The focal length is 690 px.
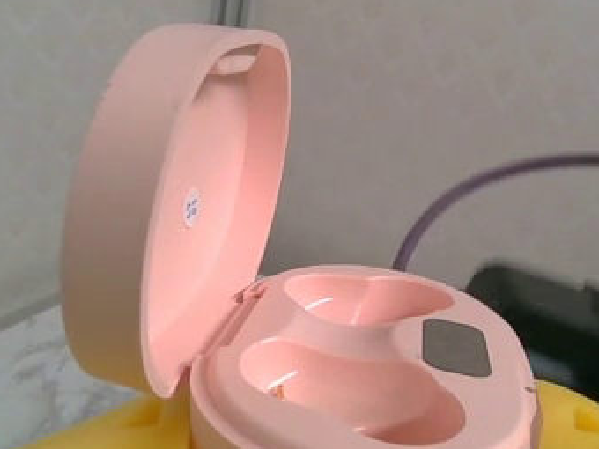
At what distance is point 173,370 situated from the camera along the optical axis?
0.078 metres

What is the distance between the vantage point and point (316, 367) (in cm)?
8.0

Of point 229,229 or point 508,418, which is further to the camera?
point 229,229

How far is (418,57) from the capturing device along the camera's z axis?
753 mm

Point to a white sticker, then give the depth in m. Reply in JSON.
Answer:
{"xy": [189, 203], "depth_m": 0.093}

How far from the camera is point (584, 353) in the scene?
24.6 cm

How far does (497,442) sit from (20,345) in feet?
2.208

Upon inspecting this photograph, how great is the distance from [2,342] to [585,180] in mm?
598

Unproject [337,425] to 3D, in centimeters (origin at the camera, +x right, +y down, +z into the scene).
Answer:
(0.4, 1.9, 6.5)

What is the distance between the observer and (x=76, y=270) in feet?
0.207

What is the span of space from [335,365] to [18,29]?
0.623 m

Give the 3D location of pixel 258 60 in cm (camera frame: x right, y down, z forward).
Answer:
(-0.5, -2.2, 9.3)

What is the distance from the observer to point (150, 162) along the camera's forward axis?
0.061 m

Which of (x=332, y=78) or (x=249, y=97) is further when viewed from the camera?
(x=332, y=78)

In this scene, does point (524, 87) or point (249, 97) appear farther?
point (524, 87)

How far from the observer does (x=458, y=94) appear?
2.430 feet

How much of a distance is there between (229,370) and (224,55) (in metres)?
0.035

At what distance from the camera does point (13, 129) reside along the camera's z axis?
0.658m
